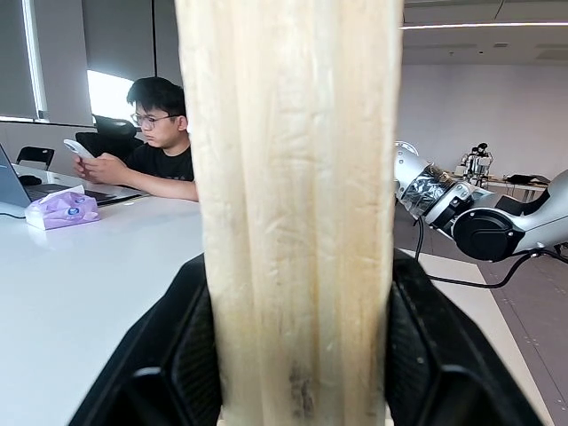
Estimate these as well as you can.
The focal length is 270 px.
1. how far away is point (383,320) from the leg at pixel (293,214)
(Unit: inches)
Roughly 1.3 inches.
2. how far away is point (387,264) from point (508,235)
(Unit: inches)
Roughly 13.0 inches.
3. how far away is point (9,210) from point (39,327)
(Unit: inches)
Roughly 23.7 inches.
4. how far away is point (25,348) from point (316,22)
(Unit: inches)
Roughly 16.2 inches.
5. What is the depth value of the leg at pixel (293,214), in inches?
Roughly 2.3 inches.
6. If you measured from the camera, would point (9,210) or point (387,264) be closer?
Point (387,264).
